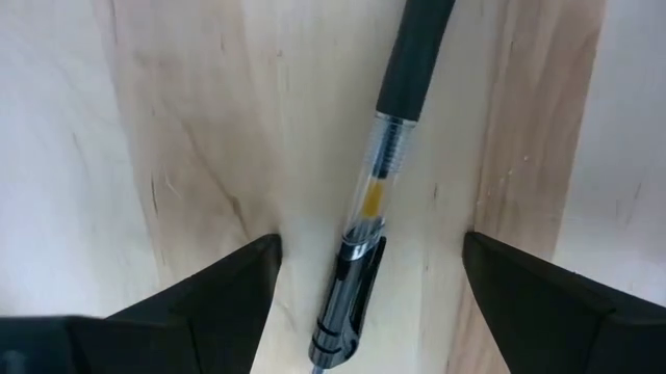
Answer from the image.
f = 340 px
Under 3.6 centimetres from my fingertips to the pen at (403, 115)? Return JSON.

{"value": false}

